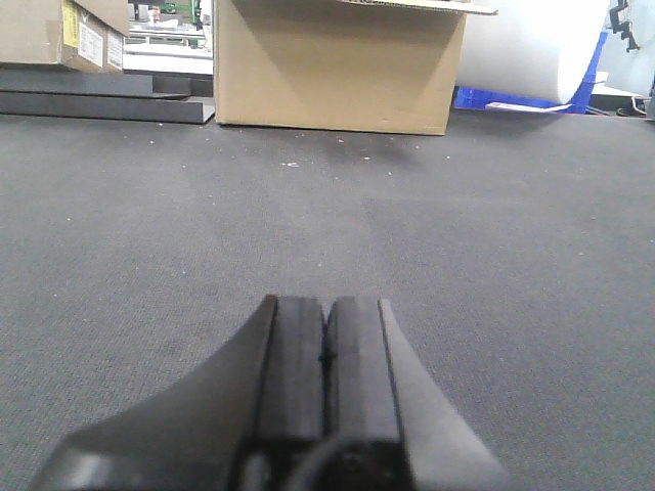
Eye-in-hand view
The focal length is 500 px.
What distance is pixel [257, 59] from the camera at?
Around 88.7 cm

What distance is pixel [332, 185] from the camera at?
Around 66.6 cm

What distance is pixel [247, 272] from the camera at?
Around 43.4 cm

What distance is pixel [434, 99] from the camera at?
Around 96.7 cm

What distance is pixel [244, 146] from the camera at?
Around 81.1 cm

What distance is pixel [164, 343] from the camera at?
Around 33.7 cm

